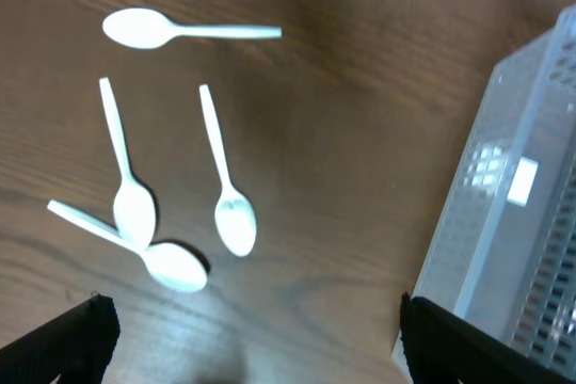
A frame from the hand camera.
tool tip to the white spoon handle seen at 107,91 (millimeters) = 310
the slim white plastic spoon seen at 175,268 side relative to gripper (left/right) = left
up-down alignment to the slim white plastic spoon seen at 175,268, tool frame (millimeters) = down: 139
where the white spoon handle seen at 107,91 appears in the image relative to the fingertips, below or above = above
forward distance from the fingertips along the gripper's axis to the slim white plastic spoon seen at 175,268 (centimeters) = 19.4
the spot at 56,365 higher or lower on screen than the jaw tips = lower
